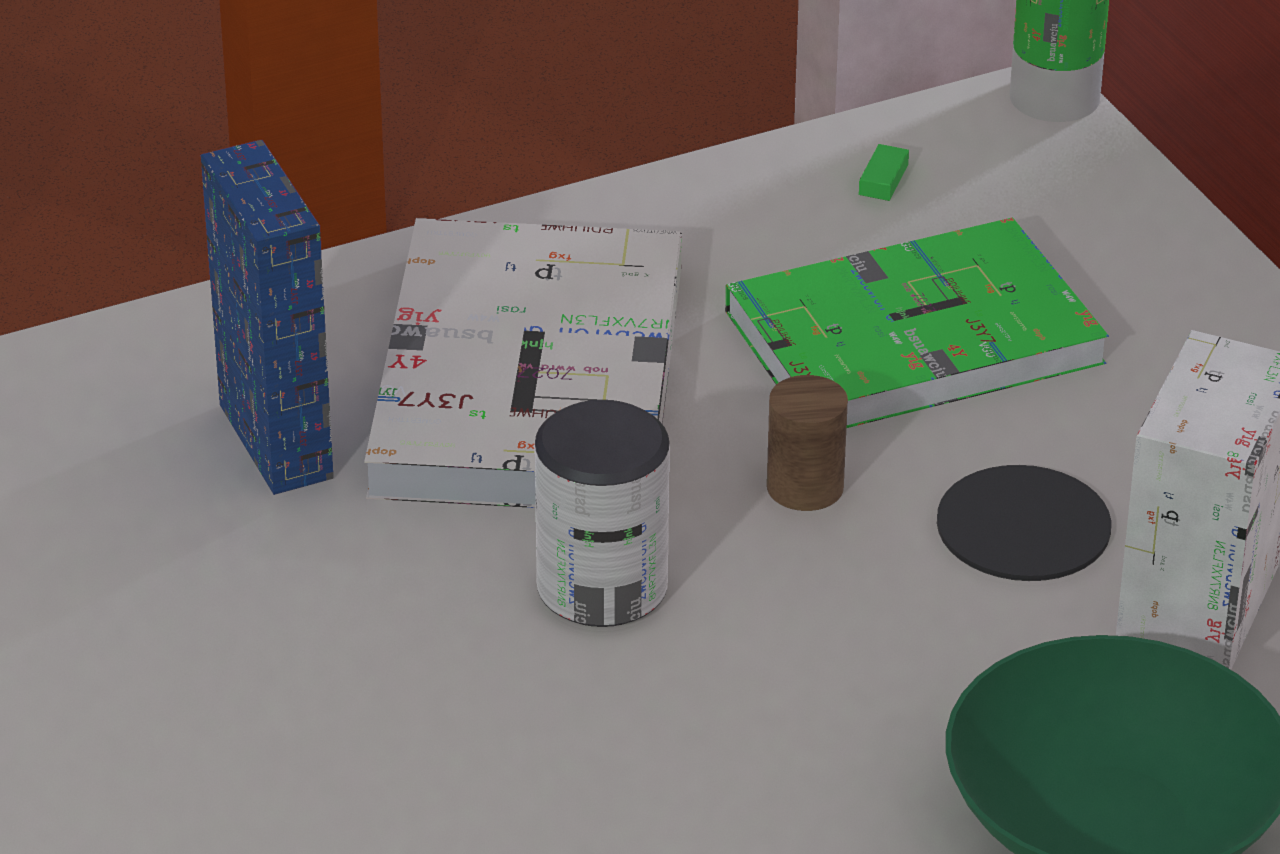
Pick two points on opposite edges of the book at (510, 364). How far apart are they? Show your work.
True size ≈ 16.9 cm
Edge pixels: (386, 357), (668, 373)
Size in pixels = √((668 - 386)² + (373 - 357)²) = 282 px
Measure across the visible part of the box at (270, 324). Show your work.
True size ≈ 20.5 cm
Edge pixels: (256, 141), (283, 491)
Size in pixels = √((283 - 256)² + (491 - 141)²) = 351 px
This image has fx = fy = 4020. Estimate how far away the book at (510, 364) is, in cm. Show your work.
Depth = focal length × true size / size in pixels = 4020 × 16.9 / 282 = 240.9 cm
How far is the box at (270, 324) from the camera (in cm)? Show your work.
Depth = focal length × true size / size in pixels = 4020 × 20.5 / 351 = 234.8 cm
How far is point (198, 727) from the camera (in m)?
2.18
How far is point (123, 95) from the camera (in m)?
4.13
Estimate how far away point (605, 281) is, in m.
2.46
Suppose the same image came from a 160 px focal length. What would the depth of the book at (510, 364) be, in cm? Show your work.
Depth = focal length × true size / size in pixels = 160 × 16.9 / 282 = 9.6 cm
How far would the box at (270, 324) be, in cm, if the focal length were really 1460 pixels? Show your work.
Depth = focal length × true size / size in pixels = 1460 × 20.5 / 351 = 85.3 cm
